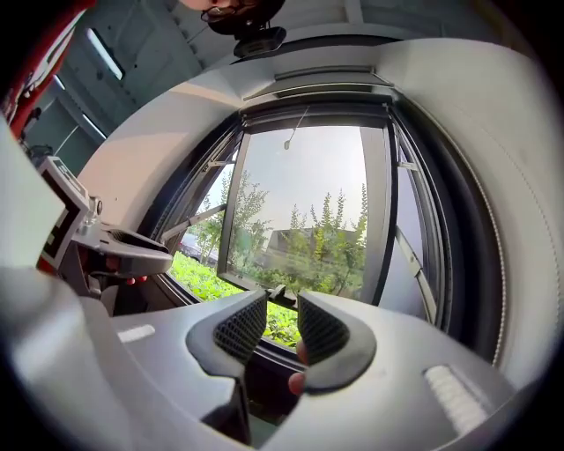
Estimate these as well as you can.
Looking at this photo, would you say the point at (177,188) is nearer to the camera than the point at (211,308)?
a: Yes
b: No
b
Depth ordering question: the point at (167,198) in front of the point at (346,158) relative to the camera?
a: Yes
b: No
a
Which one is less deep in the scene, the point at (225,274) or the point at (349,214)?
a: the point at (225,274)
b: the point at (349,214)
b
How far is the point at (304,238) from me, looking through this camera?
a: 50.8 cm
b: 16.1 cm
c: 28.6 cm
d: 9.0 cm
a
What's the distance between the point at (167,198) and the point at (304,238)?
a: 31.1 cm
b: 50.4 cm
b
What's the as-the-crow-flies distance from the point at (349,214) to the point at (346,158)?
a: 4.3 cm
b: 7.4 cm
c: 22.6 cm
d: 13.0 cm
c
